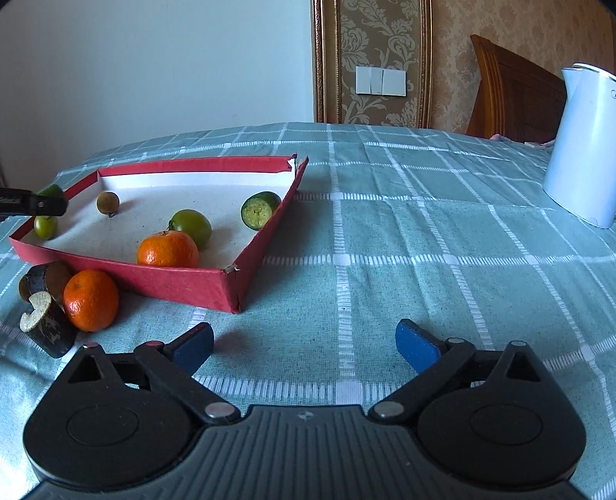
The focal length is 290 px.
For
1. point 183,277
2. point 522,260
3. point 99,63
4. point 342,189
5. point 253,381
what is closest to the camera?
point 253,381

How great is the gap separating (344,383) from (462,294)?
0.11 metres

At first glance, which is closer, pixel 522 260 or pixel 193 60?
pixel 522 260

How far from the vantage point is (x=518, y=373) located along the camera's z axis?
0.07 meters

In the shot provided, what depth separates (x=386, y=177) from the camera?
339mm

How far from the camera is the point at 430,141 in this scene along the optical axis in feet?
1.60

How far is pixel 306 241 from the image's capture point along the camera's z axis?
9.16 inches

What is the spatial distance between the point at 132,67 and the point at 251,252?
2.877 feet

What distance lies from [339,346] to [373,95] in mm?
852

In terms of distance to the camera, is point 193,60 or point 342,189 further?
point 193,60

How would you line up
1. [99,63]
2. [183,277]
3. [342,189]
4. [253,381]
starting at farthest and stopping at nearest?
1. [99,63]
2. [342,189]
3. [183,277]
4. [253,381]

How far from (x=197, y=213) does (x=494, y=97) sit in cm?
108.7

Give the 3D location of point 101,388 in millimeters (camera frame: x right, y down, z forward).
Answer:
(-51, 33, 53)

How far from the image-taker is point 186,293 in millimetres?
166

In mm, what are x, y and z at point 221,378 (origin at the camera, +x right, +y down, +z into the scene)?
(-43, 63, 135)

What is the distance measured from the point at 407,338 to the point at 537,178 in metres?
0.49

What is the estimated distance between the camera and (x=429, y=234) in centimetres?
23.5

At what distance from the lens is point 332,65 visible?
69.1 centimetres

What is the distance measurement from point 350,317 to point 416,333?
5.9 cm

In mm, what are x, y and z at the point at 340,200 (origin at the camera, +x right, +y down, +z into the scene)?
(35, -56, 287)

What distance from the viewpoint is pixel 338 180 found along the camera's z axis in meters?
0.33

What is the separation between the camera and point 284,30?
2.189 feet

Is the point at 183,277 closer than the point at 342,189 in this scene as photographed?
Yes
